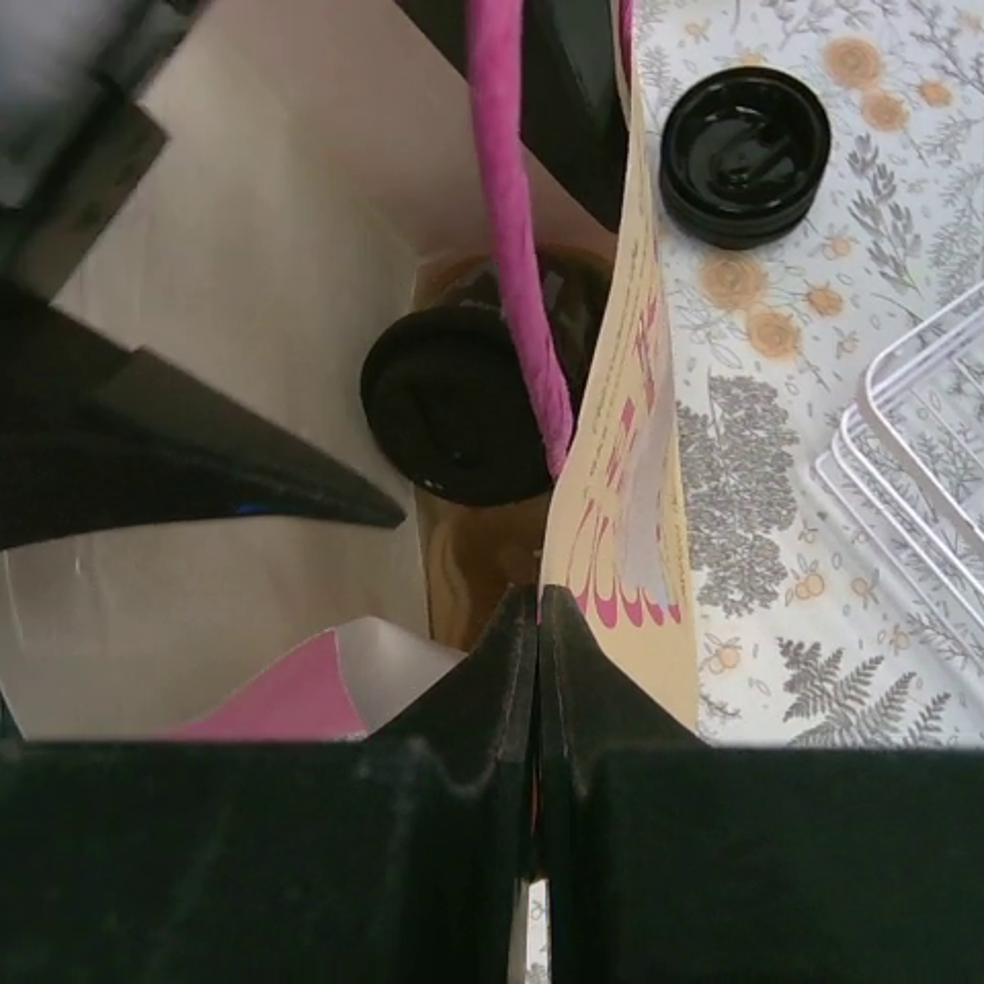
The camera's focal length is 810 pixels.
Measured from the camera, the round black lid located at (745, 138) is 444 mm away.
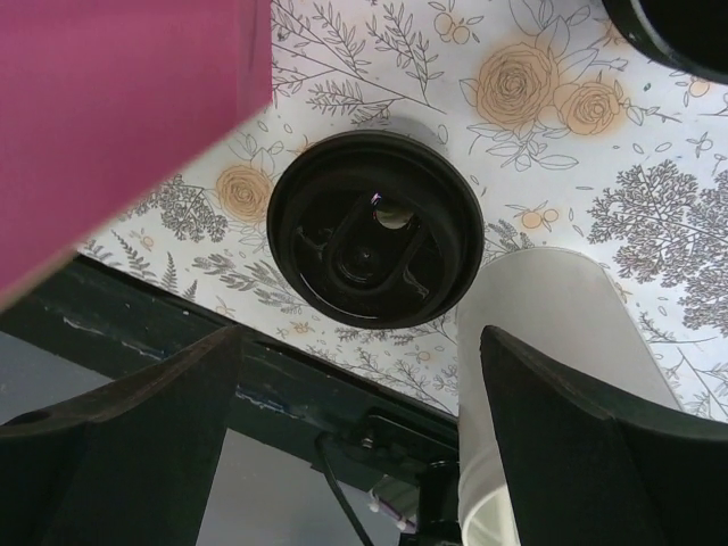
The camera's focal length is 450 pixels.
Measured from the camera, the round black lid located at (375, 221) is 169 mm away.
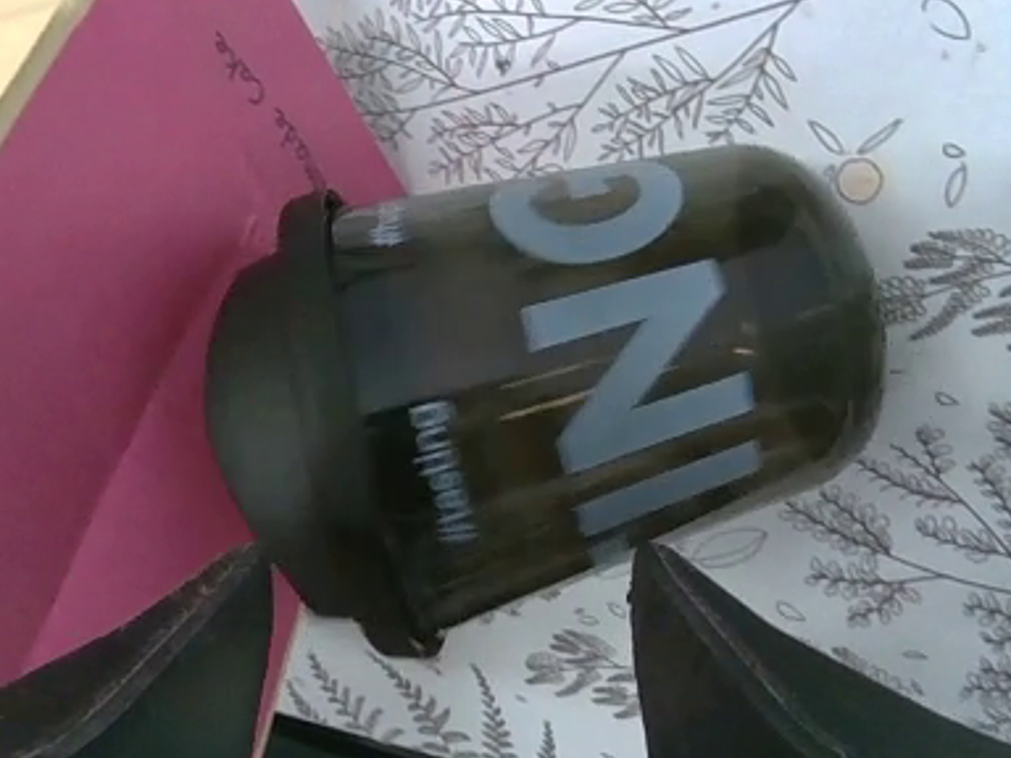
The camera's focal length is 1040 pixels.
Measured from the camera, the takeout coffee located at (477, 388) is 157 mm away.
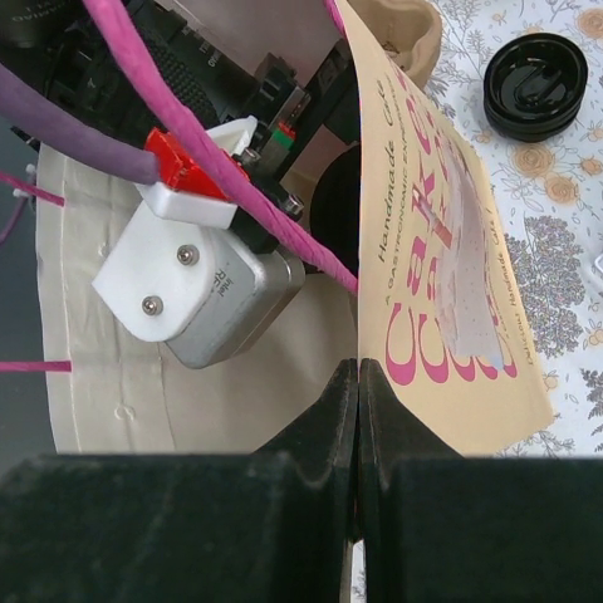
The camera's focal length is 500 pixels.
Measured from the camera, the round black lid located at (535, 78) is 458 mm away.
